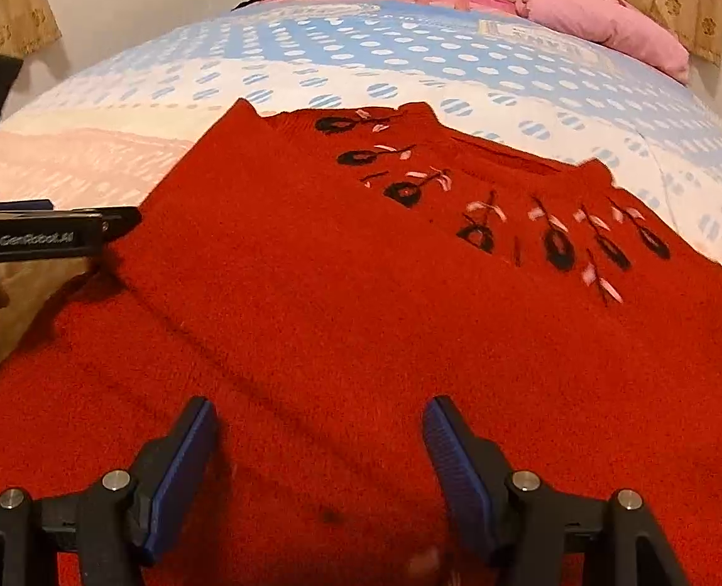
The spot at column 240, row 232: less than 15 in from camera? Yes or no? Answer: Yes
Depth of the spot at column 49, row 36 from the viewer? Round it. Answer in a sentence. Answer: Seen from the camera, the spot at column 49, row 36 lies at a depth of 36 in.
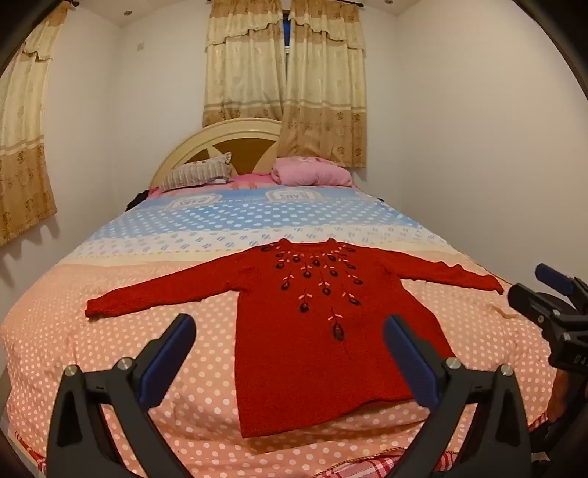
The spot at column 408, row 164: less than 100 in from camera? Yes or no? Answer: Yes
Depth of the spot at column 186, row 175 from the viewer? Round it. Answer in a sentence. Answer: Seen from the camera, the spot at column 186, row 175 lies at a depth of 63 in.
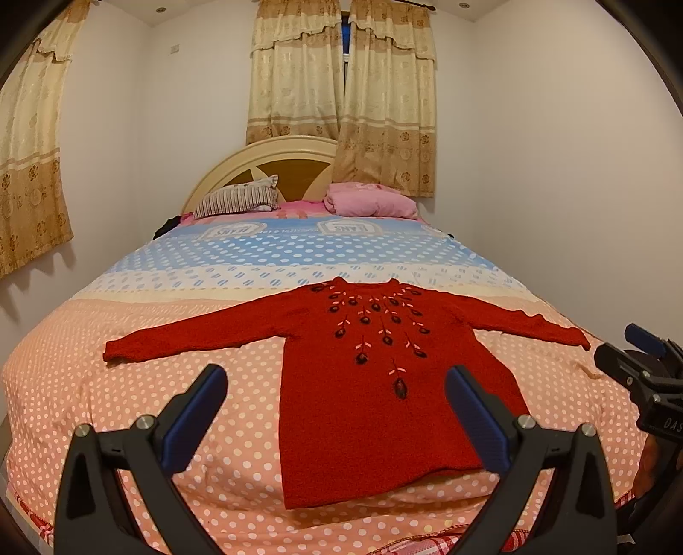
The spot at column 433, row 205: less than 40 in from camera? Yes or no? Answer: No
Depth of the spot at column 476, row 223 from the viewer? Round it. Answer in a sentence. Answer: Seen from the camera, the spot at column 476, row 223 lies at a depth of 83 in.
